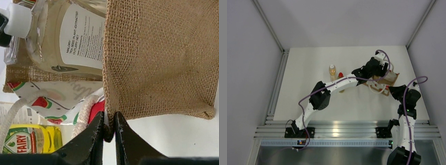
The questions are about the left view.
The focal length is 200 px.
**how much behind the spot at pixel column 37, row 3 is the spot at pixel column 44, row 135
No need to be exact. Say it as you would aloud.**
twenty-two centimetres

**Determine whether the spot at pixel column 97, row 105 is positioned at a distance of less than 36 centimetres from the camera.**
yes

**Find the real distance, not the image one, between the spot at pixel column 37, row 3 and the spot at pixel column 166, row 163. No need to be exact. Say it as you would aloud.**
twenty-three centimetres

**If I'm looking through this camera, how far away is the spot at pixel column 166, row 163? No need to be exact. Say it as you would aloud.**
three centimetres

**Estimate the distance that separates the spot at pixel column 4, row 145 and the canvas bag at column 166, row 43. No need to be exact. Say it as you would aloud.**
thirty-six centimetres

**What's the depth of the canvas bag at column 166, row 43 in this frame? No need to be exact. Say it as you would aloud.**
sixteen centimetres

